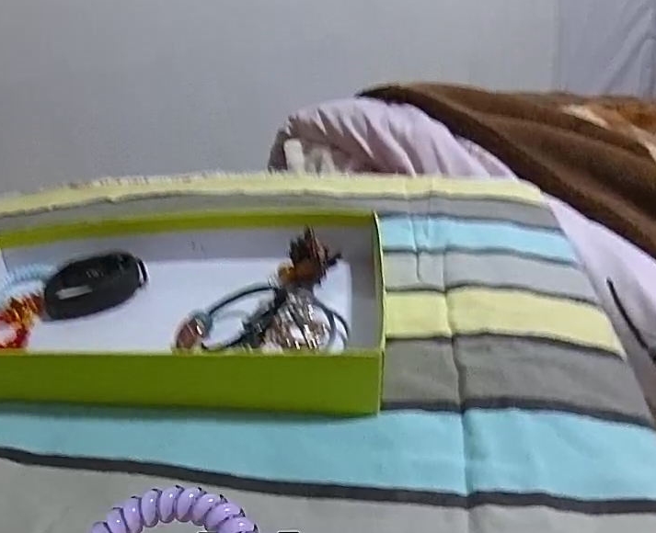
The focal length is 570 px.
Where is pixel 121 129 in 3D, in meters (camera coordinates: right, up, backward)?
(-0.493, 0.363, -1.325)

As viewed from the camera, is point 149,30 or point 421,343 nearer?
point 421,343

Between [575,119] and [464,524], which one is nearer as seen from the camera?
[464,524]

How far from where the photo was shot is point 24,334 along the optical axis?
28.4 cm

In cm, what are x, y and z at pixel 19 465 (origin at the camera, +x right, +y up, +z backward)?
(-13.7, -8.4, -21.4)

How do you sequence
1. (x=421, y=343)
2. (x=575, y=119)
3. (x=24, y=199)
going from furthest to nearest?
(x=575, y=119), (x=24, y=199), (x=421, y=343)

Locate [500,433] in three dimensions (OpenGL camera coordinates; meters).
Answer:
(0.076, -0.067, -0.227)

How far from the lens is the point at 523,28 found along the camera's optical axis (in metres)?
1.657

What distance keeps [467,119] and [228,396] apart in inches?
22.52

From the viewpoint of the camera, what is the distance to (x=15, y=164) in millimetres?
1241

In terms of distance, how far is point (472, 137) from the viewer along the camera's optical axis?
0.681 meters

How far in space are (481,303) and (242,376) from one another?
15.1 cm

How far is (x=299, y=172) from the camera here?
0.788m

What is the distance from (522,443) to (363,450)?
0.068m

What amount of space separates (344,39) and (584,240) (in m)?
1.158

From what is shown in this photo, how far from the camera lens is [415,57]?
156.2cm

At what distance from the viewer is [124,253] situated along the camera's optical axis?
351mm

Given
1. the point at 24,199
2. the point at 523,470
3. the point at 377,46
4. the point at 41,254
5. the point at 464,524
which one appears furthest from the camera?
the point at 377,46

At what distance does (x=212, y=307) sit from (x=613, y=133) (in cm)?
64.6

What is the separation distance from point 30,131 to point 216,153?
0.479 m

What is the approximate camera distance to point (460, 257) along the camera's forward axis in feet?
1.205

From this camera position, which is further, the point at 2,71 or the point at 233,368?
the point at 2,71

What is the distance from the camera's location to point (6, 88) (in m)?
1.159
